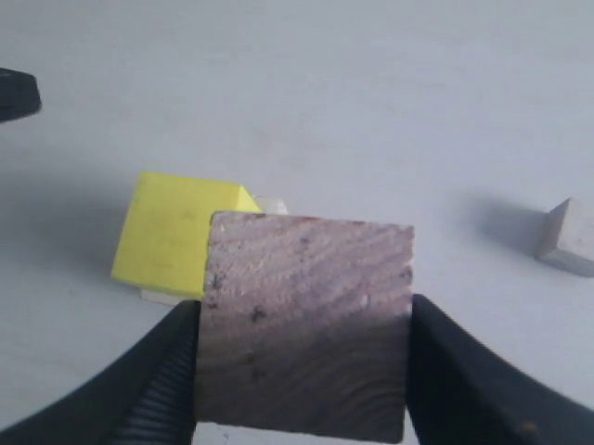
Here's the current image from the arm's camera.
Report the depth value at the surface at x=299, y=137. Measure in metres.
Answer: Close to 0.400 metres.
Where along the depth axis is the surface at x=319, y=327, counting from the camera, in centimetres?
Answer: I'd estimate 10.1 centimetres.
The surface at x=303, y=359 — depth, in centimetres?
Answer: Approximately 10.0 centimetres.
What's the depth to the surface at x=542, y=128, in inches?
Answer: It's about 14.8 inches away.
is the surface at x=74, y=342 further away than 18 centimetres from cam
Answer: Yes
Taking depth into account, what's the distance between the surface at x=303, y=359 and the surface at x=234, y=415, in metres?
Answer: Somewhere around 0.034 metres.
